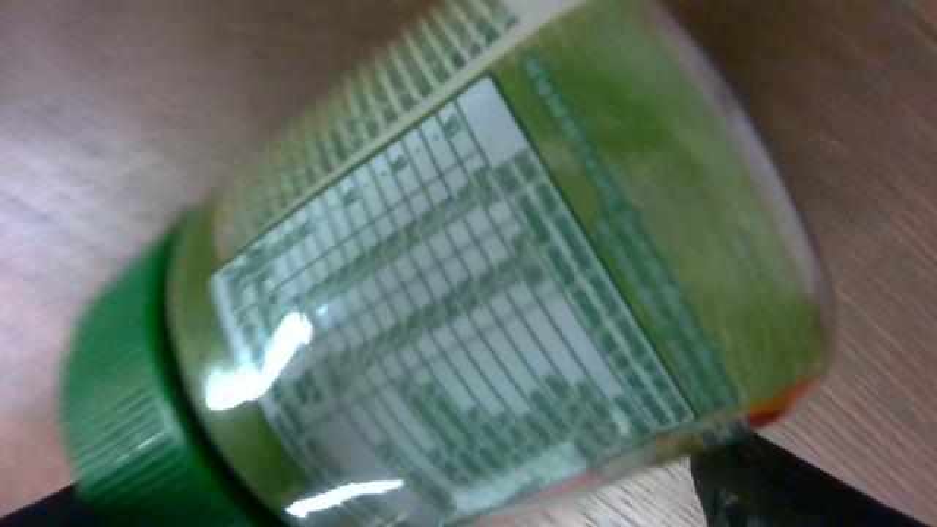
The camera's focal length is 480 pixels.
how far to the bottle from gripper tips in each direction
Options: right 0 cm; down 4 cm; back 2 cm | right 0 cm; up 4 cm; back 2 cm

right 0 cm; up 4 cm; back 2 cm

